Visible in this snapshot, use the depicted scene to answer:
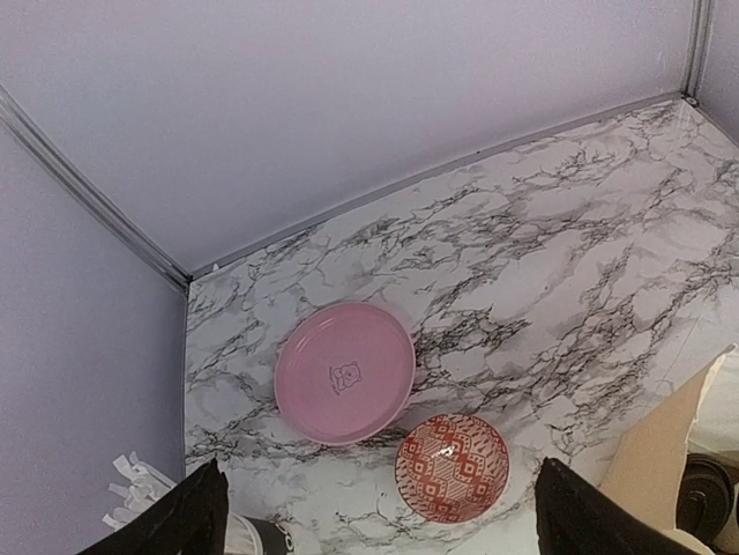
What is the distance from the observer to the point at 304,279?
63.4 cm

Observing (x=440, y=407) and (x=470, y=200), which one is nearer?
(x=440, y=407)

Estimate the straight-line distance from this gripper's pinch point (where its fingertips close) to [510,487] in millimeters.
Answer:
362

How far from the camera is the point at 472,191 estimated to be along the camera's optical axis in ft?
2.024

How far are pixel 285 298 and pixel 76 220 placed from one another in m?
0.396

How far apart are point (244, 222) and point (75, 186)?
326mm

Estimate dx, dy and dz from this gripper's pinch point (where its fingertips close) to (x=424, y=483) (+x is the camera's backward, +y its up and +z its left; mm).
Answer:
(-300, -166, -52)

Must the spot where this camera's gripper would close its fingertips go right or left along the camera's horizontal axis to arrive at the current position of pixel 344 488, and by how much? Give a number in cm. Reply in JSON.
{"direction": "left", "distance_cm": 4.1}

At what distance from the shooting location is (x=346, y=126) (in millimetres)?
592

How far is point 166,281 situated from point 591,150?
0.847m

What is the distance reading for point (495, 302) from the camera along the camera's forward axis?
0.503m

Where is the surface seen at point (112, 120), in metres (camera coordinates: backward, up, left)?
(-0.471, 0.254, 0.408)

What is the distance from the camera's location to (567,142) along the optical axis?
61.1cm

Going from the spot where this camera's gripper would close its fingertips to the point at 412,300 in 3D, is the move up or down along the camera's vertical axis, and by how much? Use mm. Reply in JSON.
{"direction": "up", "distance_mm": 33}

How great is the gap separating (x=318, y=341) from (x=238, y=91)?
38.7cm

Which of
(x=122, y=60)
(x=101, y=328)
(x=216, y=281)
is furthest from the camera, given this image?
(x=216, y=281)

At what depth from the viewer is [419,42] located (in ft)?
1.636

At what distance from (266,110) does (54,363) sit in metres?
0.482

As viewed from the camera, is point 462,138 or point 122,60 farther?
point 462,138

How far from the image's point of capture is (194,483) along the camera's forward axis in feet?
0.257

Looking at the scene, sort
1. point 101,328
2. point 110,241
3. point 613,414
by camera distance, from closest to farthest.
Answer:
1. point 613,414
2. point 101,328
3. point 110,241

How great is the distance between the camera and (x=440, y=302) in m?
0.530

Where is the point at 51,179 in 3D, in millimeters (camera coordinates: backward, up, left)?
(-476, 175, 541)

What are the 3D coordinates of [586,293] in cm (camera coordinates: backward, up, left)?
(-46.4, -1.0, -27.5)

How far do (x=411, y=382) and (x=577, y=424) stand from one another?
20.4 cm

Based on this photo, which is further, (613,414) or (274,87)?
(274,87)

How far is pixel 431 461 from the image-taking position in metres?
0.408
